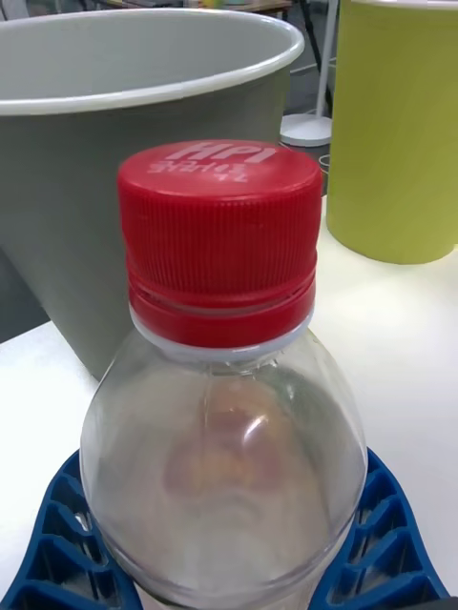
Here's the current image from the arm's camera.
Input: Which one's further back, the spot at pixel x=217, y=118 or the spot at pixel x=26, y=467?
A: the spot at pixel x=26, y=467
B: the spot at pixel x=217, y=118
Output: A
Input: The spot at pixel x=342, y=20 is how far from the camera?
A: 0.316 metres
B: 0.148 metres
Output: A
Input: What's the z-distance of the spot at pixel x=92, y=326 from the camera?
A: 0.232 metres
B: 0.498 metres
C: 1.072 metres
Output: A
